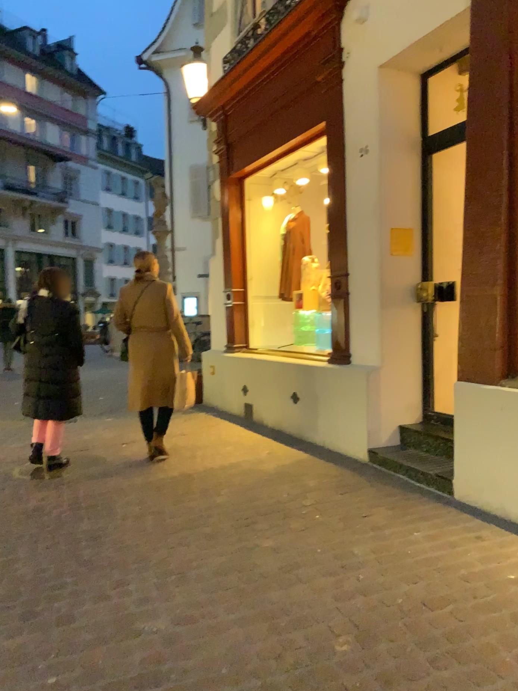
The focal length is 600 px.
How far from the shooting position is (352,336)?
190 inches

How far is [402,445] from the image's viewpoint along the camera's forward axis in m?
4.29

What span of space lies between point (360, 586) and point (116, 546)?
4.27 feet

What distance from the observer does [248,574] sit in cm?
269

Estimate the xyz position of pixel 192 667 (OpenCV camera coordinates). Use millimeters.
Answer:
(-227, 1097, 2043)

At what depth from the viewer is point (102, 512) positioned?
3.62 meters

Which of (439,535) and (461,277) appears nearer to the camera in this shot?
(439,535)

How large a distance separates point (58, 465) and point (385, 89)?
3.81 m

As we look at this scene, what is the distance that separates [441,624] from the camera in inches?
86.5

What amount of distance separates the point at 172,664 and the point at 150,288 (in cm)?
319

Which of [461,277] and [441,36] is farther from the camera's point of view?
[441,36]

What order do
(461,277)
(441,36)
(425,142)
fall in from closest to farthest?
(461,277), (441,36), (425,142)

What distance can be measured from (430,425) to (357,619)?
8.04ft

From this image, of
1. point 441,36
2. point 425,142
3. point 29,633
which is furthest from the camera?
point 425,142

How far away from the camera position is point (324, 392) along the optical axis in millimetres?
4948

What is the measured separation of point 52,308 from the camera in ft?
15.2

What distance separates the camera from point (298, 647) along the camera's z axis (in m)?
2.11

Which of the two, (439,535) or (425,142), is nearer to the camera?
(439,535)

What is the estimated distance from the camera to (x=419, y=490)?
3675mm

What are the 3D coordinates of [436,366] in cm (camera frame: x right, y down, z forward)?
(138, 17, 463)

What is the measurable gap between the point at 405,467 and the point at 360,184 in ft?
7.11

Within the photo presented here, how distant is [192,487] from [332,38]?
3.78 metres

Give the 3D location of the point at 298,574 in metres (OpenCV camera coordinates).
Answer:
(0.18, 1.02, 2.66)
